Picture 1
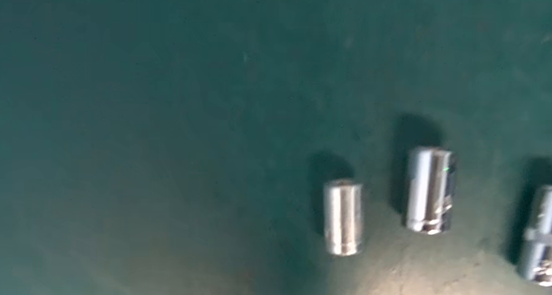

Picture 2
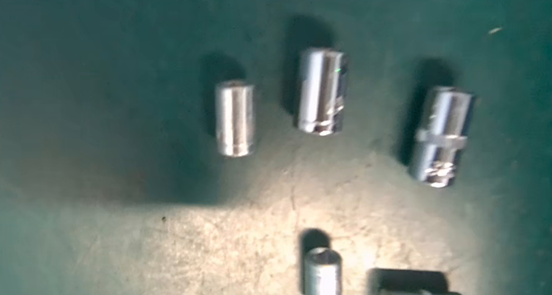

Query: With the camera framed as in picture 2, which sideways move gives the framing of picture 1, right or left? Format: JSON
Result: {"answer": "left"}
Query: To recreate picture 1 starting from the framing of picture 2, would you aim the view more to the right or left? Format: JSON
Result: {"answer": "left"}
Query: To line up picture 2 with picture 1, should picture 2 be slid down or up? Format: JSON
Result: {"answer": "down"}
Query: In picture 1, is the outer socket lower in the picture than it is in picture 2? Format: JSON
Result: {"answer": "yes"}
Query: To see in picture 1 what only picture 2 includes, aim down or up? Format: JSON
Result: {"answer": "down"}
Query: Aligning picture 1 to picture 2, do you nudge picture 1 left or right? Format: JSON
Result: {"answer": "left"}
